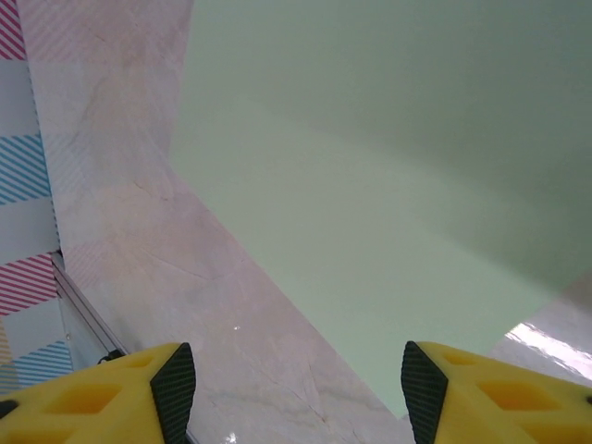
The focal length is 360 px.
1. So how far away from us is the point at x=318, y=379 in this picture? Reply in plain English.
18.2 cm, roughly.
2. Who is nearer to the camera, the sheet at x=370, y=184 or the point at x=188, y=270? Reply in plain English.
I'd say the sheet at x=370, y=184.
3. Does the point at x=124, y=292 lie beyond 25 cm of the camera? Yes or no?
yes
